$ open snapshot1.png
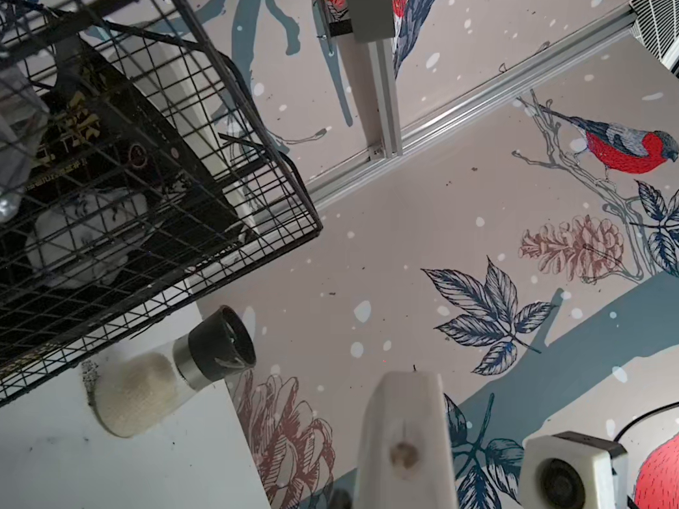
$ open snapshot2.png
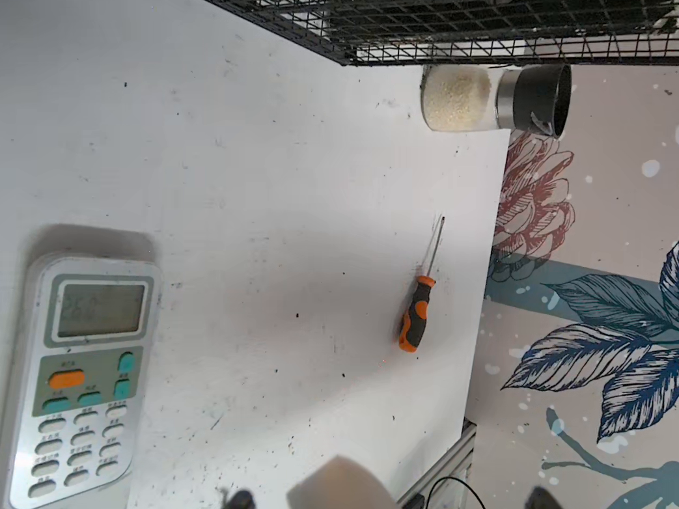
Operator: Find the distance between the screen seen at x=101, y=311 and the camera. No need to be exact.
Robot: Approximately 8 inches
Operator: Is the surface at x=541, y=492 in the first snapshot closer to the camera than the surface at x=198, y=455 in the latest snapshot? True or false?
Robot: True
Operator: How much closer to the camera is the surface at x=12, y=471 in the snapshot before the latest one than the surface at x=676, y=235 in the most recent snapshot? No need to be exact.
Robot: 10 inches
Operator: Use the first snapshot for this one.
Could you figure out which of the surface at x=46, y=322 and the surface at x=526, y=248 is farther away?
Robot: The surface at x=526, y=248
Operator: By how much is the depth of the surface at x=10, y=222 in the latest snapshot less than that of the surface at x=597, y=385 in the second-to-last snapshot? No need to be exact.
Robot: 17 inches
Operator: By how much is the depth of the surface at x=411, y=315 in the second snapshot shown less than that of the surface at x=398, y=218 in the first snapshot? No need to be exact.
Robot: 13 inches
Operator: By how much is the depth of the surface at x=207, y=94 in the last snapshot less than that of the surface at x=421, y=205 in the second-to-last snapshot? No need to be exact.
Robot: 21 inches
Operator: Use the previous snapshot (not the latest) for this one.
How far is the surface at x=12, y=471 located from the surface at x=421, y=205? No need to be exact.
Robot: Approximately 25 inches
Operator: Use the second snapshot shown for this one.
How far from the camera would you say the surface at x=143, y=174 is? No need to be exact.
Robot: Approximately 9 inches
